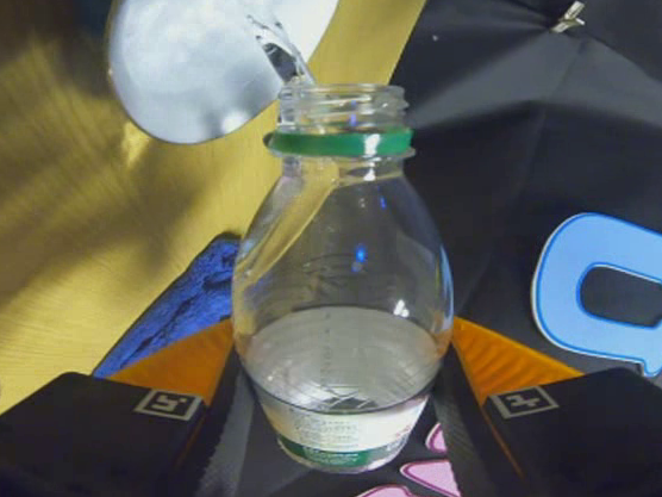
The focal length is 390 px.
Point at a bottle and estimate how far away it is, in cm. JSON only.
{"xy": [342, 269], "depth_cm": 9.2}
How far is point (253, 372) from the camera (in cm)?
10.3
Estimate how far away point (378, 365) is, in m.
0.09
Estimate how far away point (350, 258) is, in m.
0.09
